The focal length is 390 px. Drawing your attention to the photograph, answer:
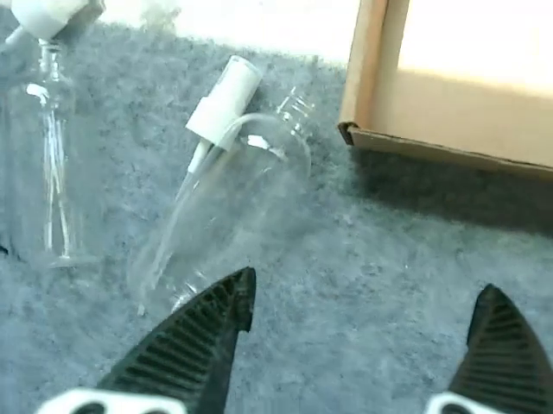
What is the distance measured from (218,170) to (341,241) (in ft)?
0.234

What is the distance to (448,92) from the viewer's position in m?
0.170

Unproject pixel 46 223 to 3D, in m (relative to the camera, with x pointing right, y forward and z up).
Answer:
(-0.137, 0.223, -0.009)

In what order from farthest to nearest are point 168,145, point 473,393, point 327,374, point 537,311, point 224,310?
point 168,145, point 327,374, point 537,311, point 224,310, point 473,393

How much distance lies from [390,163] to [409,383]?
9.8cm

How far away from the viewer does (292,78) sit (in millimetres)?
190

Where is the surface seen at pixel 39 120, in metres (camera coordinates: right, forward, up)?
(-0.144, 0.227, 0.051)

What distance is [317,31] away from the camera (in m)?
0.187

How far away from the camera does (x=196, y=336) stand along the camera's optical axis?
9.1cm

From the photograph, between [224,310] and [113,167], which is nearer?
[224,310]

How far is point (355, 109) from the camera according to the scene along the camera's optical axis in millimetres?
139

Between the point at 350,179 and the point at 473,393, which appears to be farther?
the point at 350,179

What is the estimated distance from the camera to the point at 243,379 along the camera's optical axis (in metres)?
0.192

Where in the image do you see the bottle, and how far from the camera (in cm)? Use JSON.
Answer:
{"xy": [234, 199], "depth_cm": 19.5}

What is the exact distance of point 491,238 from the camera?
0.542ft

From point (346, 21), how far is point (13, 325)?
0.249 m

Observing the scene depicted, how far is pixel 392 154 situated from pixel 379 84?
3.3cm

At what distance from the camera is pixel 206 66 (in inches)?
7.92
